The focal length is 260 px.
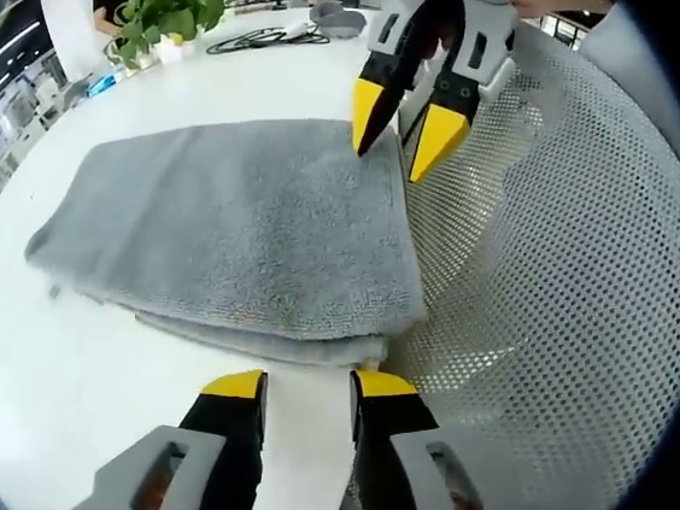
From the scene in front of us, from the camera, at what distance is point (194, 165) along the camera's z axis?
0.173 metres

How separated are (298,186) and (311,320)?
88 millimetres

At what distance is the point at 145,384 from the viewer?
107 millimetres

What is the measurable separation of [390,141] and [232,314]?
0.161m

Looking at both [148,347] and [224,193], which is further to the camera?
[224,193]

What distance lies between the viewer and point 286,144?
0.184 meters

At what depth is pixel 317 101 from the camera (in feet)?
0.850

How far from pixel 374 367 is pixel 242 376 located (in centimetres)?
6.9

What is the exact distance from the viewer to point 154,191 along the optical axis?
161 mm

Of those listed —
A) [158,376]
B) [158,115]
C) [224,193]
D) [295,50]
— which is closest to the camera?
[158,376]

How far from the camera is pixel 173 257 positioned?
13.2 centimetres

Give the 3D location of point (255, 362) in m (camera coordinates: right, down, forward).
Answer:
(-0.045, 0.058, 0.124)

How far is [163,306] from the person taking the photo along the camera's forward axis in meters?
0.117

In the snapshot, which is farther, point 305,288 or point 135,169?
point 135,169

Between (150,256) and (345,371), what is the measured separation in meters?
0.139

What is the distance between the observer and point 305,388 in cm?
11.9

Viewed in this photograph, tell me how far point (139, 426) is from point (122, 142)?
0.292 meters

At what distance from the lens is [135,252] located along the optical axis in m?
0.132

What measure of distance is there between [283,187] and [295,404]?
13.0 cm

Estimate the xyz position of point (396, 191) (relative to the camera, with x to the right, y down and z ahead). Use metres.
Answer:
(0.036, -0.040, 0.156)

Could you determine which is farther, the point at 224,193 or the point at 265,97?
the point at 265,97

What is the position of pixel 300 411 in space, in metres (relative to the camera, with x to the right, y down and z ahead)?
(-0.019, 0.080, 0.113)

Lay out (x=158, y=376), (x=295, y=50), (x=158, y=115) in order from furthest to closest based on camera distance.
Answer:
(x=295, y=50)
(x=158, y=115)
(x=158, y=376)
